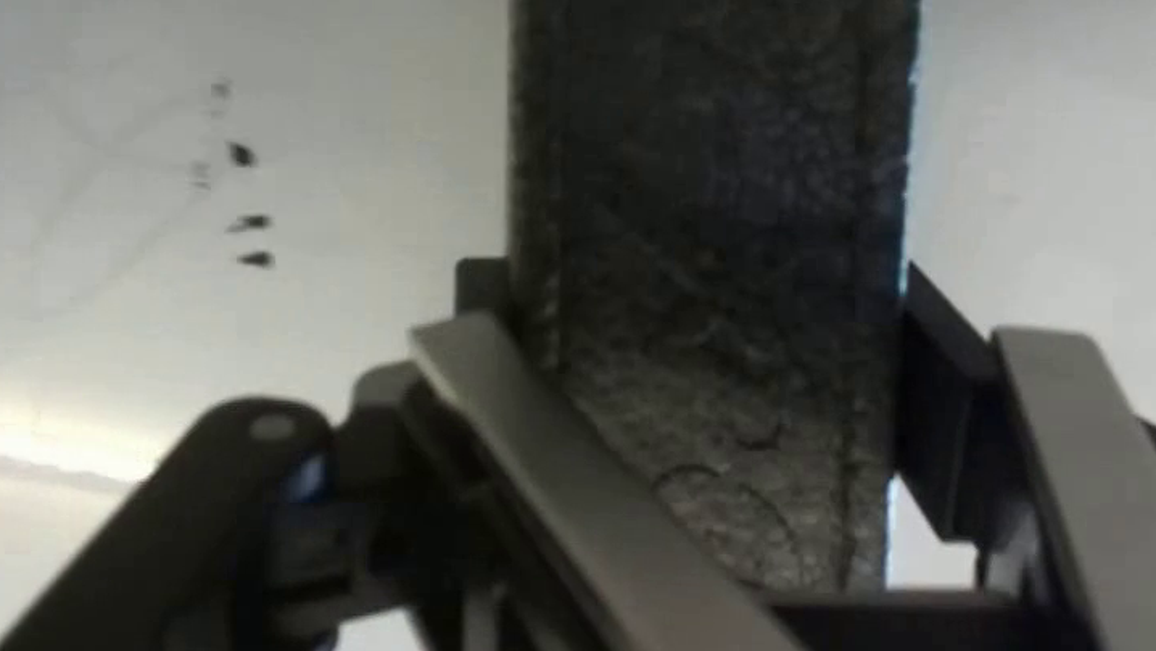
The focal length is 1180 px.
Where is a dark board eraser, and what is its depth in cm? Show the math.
Pixel: (710, 42)
Endpoints: (509, 198), (904, 211)
Size in the image = √((904 − 509)² + (211 − 198)²) = 395 px
Real size ≈ 4.8 cm
Distance from the camera = focal length × real size / size in the image = 1180 × 4.8 / 395 = 14.3 cm
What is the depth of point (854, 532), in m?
0.15
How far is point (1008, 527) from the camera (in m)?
0.12
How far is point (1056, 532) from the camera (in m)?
0.10
